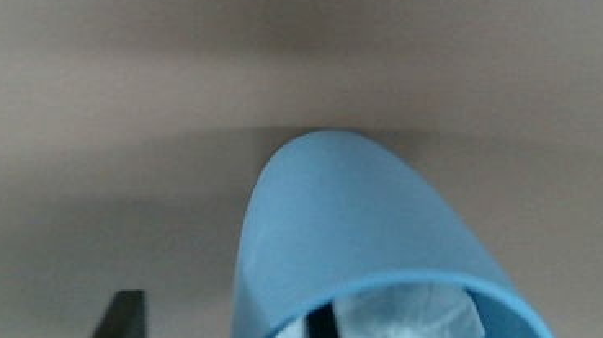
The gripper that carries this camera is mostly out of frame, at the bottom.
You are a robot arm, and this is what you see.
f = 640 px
Horizontal alignment with the cup near (357, 227) requires moving which way, left or right? -> right
How much up-down offset separates the cup near (357, 227) from the TCP's approach line in the tool frame? Use cm. Digits only. Positive means down. -> -2.9
Please tell me the depth of the cup near (357, 227) as seen from the camera. Use cm. Digits only. -> 15.4
